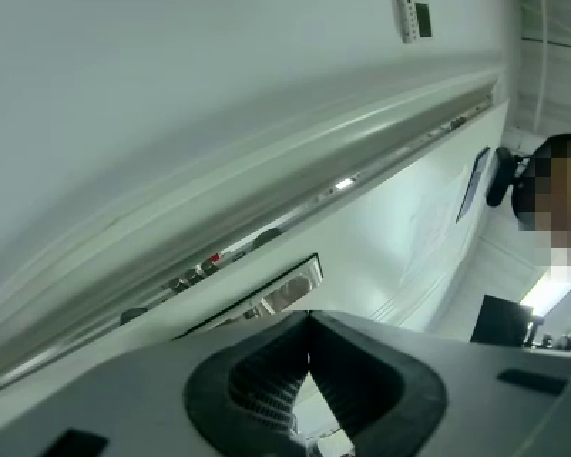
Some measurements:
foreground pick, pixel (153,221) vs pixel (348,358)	pixel (348,358)
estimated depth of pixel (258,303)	0.32 meters
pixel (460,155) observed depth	0.44 meters
